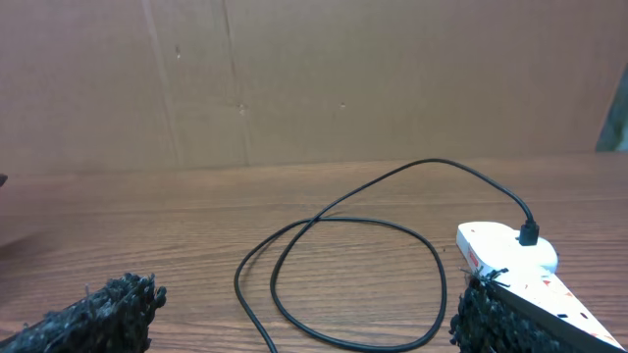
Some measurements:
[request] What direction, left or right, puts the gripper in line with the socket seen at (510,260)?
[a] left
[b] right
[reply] [b] right
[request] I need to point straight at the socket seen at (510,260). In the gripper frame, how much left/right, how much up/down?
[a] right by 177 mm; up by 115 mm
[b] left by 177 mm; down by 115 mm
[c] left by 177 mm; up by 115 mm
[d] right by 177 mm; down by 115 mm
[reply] [d] right by 177 mm; down by 115 mm
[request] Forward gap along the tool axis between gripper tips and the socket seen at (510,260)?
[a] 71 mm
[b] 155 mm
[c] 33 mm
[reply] [b] 155 mm
